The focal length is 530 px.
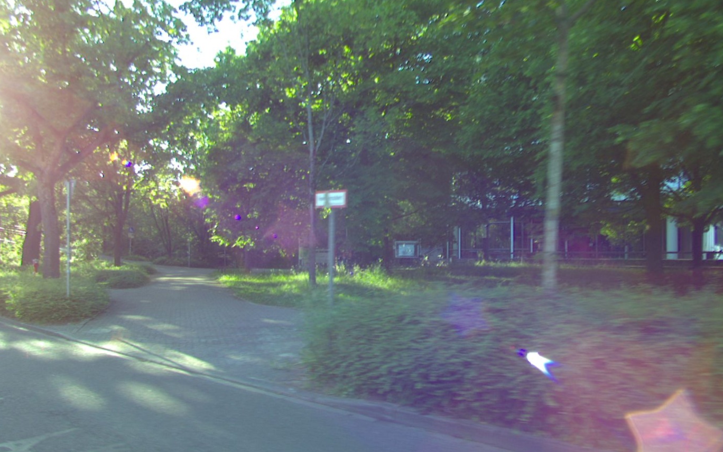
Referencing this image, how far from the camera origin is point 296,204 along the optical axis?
19.0 meters

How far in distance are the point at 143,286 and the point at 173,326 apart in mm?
13756

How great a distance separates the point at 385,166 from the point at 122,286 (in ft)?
39.9

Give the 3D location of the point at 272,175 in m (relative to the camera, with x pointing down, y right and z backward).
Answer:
(-1.81, -3.31, -19.44)

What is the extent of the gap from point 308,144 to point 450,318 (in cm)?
1586

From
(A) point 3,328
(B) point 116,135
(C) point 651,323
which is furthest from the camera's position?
(B) point 116,135

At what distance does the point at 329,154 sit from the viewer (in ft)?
65.9

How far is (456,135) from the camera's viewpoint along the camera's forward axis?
20.0 meters

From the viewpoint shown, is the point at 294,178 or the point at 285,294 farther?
the point at 294,178

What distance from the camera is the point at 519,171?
19.9m

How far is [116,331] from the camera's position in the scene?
379 inches

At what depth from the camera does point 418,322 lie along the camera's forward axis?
223 inches

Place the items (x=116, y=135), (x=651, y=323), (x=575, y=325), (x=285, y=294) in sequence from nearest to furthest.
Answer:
1. (x=651, y=323)
2. (x=575, y=325)
3. (x=285, y=294)
4. (x=116, y=135)

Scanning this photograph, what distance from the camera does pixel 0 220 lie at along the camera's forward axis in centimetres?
4582

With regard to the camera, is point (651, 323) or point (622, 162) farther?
point (622, 162)

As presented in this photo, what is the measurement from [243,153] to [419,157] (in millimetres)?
6985

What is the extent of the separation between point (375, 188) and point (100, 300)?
9850 millimetres

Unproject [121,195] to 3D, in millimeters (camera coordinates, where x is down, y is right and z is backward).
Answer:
(-1698, -13727, -29039)

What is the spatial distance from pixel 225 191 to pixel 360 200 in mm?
6684

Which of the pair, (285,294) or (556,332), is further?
(285,294)

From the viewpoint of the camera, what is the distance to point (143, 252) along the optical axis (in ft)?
188

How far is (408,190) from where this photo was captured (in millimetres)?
21211

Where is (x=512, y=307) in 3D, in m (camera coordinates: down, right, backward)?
(0.85, 1.59, -5.75)
